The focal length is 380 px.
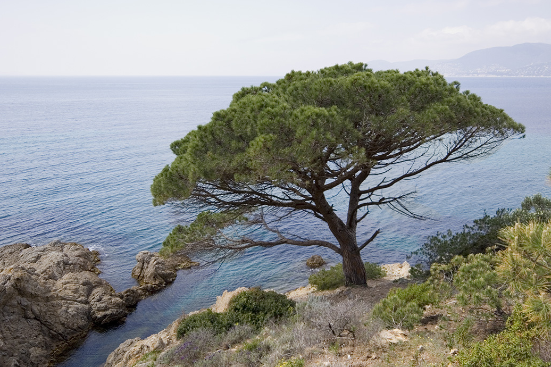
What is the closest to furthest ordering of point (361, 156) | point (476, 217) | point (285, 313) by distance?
1. point (361, 156)
2. point (285, 313)
3. point (476, 217)

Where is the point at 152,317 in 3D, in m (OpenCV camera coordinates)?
(-5.59, 6.10, 17.40)

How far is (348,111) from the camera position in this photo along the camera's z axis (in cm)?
967

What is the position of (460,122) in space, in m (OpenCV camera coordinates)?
(5.27, -1.75, 10.83)

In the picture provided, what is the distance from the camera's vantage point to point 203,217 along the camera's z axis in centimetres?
1220

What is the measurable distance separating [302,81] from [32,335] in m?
14.0

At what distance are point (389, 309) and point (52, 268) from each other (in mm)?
18502

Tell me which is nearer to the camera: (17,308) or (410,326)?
(410,326)

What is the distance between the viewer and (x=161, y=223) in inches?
1133

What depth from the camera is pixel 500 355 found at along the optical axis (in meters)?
5.05

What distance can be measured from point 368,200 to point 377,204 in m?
20.0

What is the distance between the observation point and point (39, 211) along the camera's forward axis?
98.9ft

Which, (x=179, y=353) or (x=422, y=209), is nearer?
(x=179, y=353)

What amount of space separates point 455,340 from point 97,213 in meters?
29.2

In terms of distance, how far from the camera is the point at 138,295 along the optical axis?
19074mm

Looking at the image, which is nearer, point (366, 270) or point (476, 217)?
point (366, 270)

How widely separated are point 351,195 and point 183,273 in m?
13.2

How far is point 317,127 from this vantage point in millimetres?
8980

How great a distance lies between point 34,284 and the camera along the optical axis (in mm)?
16343

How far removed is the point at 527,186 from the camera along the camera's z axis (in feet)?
104

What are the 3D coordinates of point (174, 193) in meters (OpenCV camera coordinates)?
(-2.60, 0.27, 9.83)

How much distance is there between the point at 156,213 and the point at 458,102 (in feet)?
84.1

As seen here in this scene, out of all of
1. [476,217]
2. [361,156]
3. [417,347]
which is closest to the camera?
[417,347]
